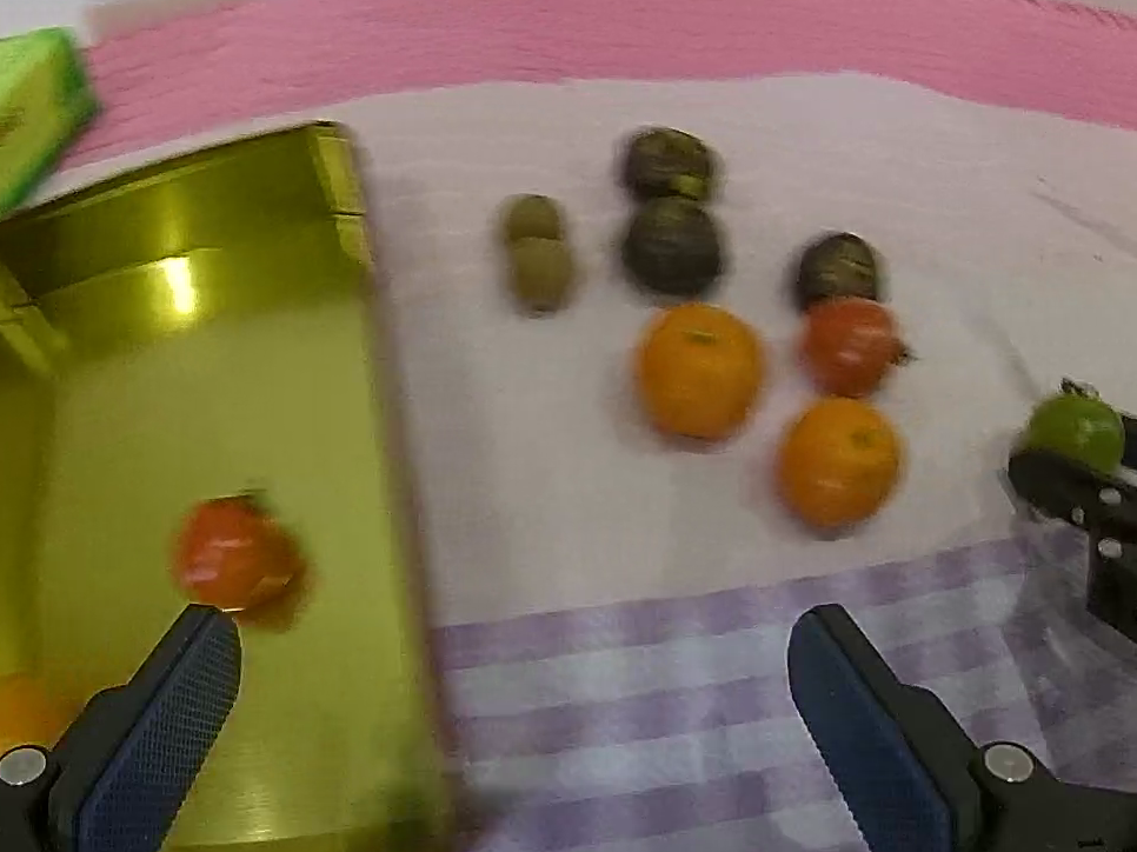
**Working right-to-left across the frame, which of the green tomato seen at [1078, 425] and the red tomato seen at [849, 346] gets handled last, the green tomato seen at [1078, 425] or the red tomato seen at [849, 346]?**
The red tomato.

**Should I advise someone starting from the red tomato seen at [849, 346] to search to the right in the image for the green tomato seen at [1078, 425]?**
Yes.

